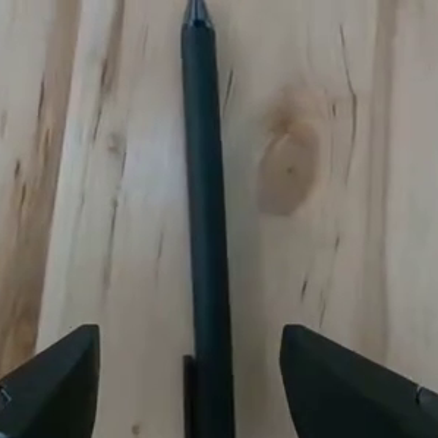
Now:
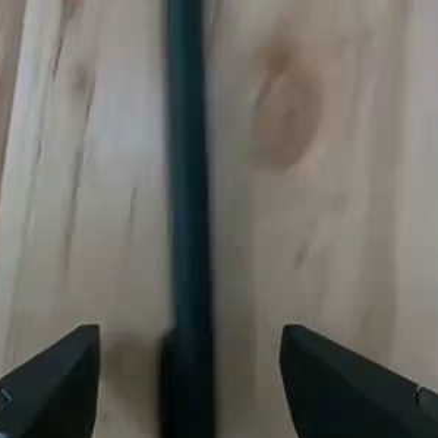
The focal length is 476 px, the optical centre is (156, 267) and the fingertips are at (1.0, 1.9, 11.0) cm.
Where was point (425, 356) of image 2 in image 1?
[419, 371]
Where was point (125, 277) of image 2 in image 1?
[155, 311]
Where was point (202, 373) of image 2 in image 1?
[222, 389]
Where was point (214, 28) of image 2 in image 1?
[227, 101]
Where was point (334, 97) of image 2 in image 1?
[329, 153]
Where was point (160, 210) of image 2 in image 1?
[183, 249]
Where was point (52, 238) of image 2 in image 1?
[92, 275]
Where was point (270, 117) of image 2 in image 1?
[274, 173]
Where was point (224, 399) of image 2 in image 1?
[242, 411]
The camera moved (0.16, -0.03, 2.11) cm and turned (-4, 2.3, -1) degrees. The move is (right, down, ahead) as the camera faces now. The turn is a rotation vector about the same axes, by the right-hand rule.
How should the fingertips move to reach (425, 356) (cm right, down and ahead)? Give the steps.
Same point in image 1: (419, 371)
Lens distortion: small
Without the rotation = (419, 371) rotated by (4, -2.3, 1) degrees = (390, 339)
Parallax in x = 390 - 425 = -35 px
Pixels from centre = 390 - 156 = 234 px
Depth = (focal length · move right - pixels from centre · move ahead) / parallax = (476 · 0.16 - 234 · 2.11) / (-35) = (76.16 - 493.74) / (-35) = -417.58 / (-35) = 11.9 cm
Right of the camera = (x - centre x) · depth / focal length = (425 - 156) · 11.9 / 476 = 6.7 cm
Down from the camera = (y - centre y) · depth / focal length = (356 - 267) · 11.9 / 476 = 2.2 cm
Offset = (right, down, depth) - fingertips = (6.7, 2.2, 11.9) - (1.0, 1.9, 11.0) = (5.7, 0.3, 0.9) cm
Between the fingers? no
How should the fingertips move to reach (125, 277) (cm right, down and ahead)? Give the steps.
Same point in image 1: (155, 311)
Lens distortion: small
Without the rotation = (155, 311) rotated by (4, -2.3, 1) degrees = (135, 277)
Parallax in x = 135 - 125 = 10 px
Pixels from centre = 135 - 156 = -21 px
Depth = (focal length · move right - pixels from centre · move ahead) / parallax = (476 · 0.16 - (-21) · 2.11) / 10 = (76.16 - (-44.31)) / 10 = 120.47 / 10 = 12.0 cm
Right of the camera = (x - centre x) · depth / focal length = (125 - 156) · 12.0 / 476 = -0.8 cm
Down from the camera = (y - centre y) · depth / focal length = (277 - 267) · 12.0 / 476 = 0.3 cm
Offset = (right, down, depth) - fingertips = (-0.8, 0.3, 12.0) - (1.0, 1.9, 11.0) = (-1.8, -1.6, 1.0) cm
Between the fingers? no
